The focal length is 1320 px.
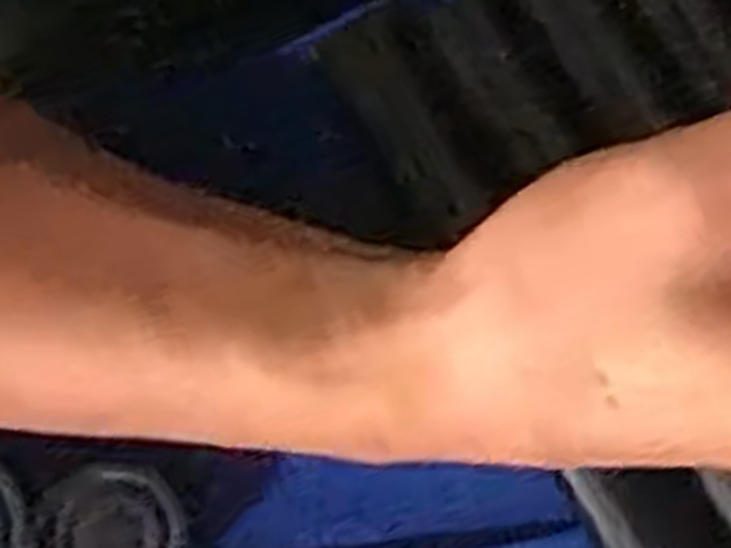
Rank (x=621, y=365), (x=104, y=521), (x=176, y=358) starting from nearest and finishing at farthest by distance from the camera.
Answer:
(x=621, y=365), (x=176, y=358), (x=104, y=521)

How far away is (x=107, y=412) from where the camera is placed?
0.972ft

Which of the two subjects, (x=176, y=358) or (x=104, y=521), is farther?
(x=104, y=521)

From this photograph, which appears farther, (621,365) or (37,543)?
(37,543)

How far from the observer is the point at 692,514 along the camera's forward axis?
304 mm

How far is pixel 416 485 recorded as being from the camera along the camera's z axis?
35.0cm

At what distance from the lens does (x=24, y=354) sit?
0.989 feet

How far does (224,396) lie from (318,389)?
0.067 ft

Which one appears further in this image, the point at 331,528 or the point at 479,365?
the point at 331,528

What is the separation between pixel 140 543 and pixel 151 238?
7.2 cm

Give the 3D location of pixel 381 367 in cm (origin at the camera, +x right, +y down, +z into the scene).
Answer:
(0.4, 1.8, 26.7)

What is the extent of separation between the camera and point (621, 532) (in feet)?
1.010

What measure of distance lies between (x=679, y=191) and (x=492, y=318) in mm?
45

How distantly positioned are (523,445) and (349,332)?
0.142ft

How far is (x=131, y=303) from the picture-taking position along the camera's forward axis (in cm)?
29.2

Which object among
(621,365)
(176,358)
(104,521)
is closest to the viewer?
(621,365)

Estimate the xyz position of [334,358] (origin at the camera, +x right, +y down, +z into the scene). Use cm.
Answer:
(-0.5, 1.7, 27.2)

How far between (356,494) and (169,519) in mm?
47

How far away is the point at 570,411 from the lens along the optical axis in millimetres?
246

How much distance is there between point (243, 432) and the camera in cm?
28.1

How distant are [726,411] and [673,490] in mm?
77

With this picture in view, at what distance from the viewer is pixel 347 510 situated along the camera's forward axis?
34.2 centimetres

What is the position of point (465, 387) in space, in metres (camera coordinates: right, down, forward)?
(0.020, 0.022, 0.257)
